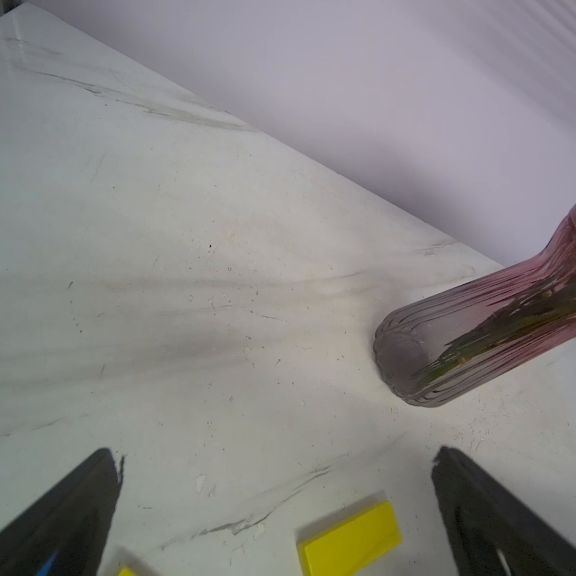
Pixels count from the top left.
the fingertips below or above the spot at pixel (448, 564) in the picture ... Above
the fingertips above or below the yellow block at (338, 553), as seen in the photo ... Above
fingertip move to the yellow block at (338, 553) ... Right by 4.6cm, then down by 20.8cm, then forward by 7.7cm
